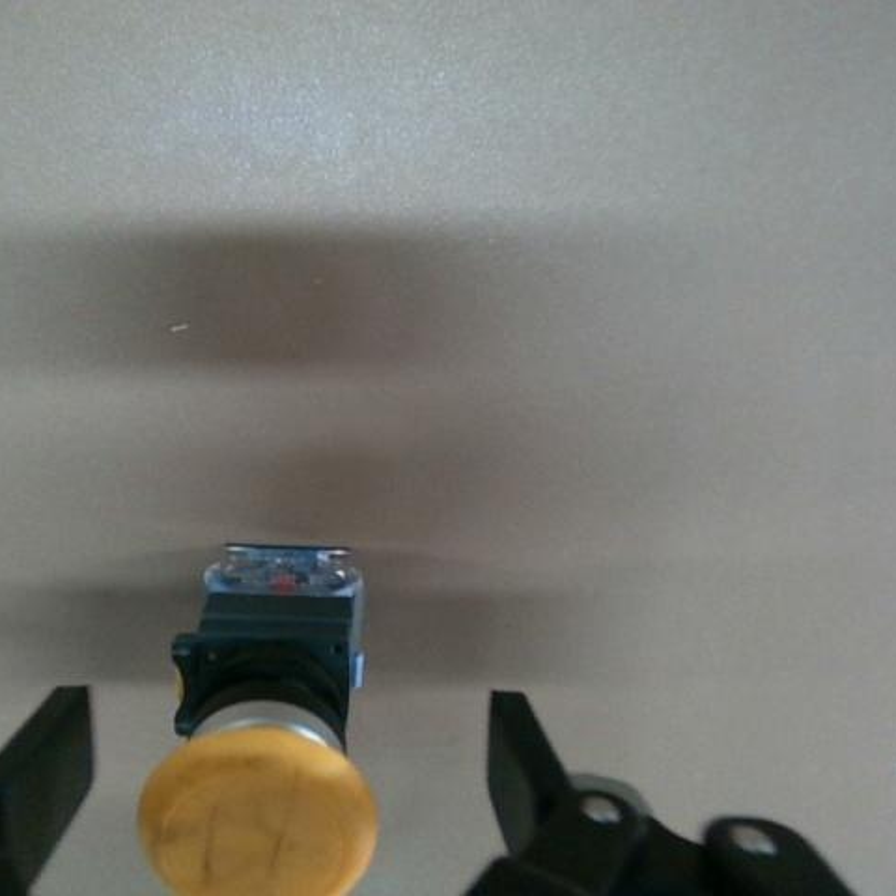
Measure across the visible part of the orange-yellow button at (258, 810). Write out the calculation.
Actual span: about 3.8 cm
Opposite edges: (139, 810), (378, 810)
Apparent span = 378 - 139 = 239 px
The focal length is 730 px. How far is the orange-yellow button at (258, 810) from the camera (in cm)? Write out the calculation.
Distance = focal length * actual span / apparent span = 730 * 3.8 / 239 = 11.6 cm
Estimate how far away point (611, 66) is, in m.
0.15
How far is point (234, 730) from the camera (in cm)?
11.1
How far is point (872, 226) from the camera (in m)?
0.16
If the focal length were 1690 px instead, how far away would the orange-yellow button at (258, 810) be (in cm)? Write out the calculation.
Distance = focal length * actual span / apparent span = 1690 * 3.8 / 239 = 26.9 cm
